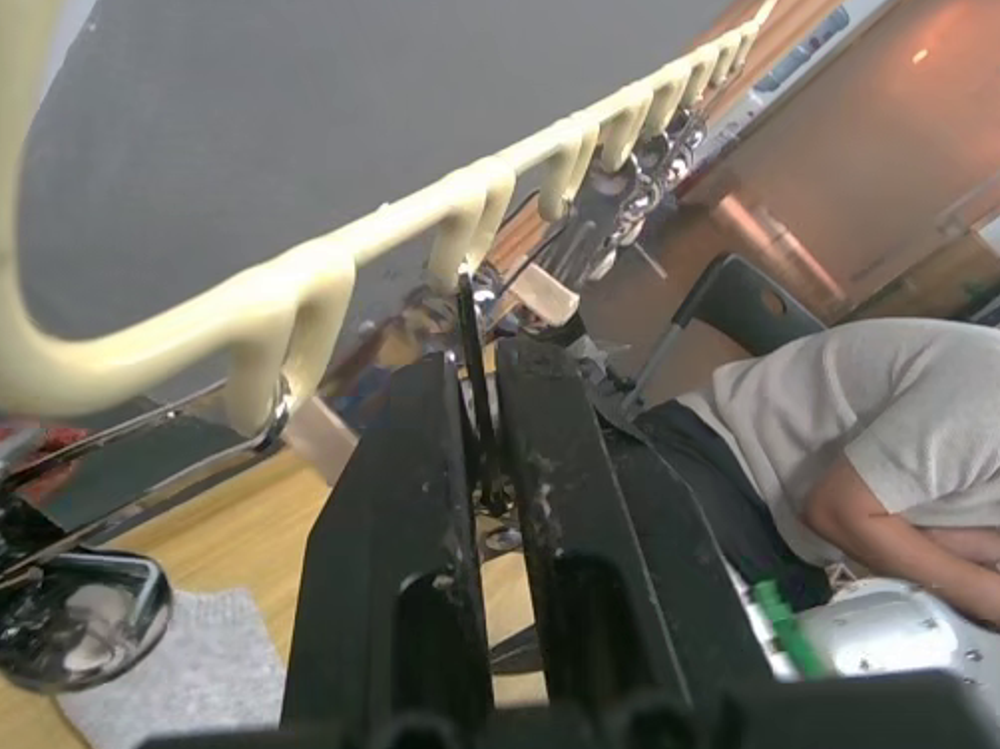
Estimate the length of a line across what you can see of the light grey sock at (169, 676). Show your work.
Actual size ≈ 9.2 cm
Endpoints: (65, 711), (271, 644)
Size in the image = √((271 − 65)² + (711 − 644)²) = 217 px
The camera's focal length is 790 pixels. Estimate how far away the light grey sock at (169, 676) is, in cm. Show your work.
Depth = focal length × actual size / size in the image = 790 × 9.2 / 217 = 33.5 cm
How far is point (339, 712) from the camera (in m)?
0.061
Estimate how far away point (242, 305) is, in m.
0.078
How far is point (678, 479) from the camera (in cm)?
7.4
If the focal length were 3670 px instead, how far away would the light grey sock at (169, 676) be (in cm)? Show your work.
Depth = focal length × actual size / size in the image = 3670 × 9.2 / 217 = 155.6 cm
